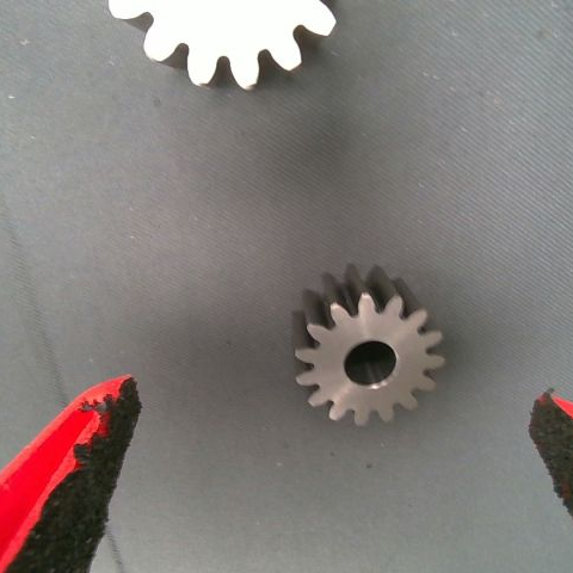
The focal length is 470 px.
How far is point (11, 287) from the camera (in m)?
0.14
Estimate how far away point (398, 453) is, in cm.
17.5
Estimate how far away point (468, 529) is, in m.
0.19
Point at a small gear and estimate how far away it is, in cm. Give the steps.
Pixel: (364, 343)
Opposite edges: (296, 347), (439, 341)
Span in the image = sqrt((439 - 296)**2 + (347 - 341)**2) = 143 px
Physical span ~ 3.9 cm
Depth = focal length * physical span / span in the image = 470 * 3.9 / 143 = 12.8 cm
